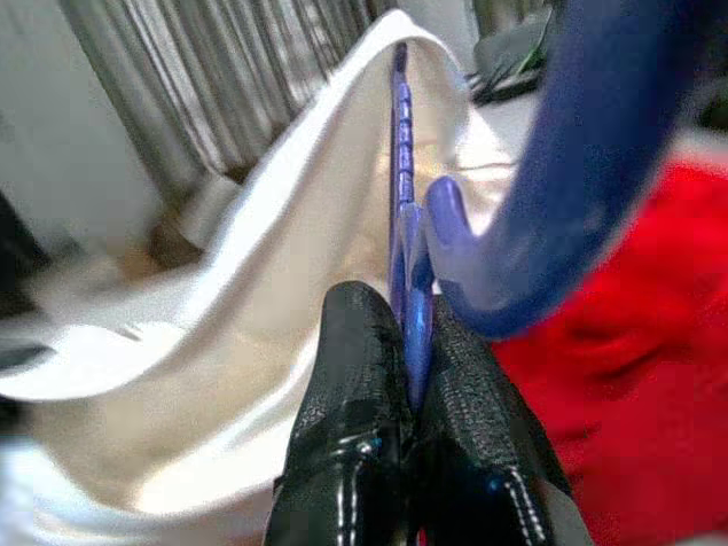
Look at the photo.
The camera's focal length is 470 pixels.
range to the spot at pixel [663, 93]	4.8 cm.
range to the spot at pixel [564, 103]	5.1 cm.
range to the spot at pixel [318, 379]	6.7 cm.
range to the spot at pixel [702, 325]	24.3 cm.
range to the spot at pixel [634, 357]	23.9 cm.
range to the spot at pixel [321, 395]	6.4 cm.
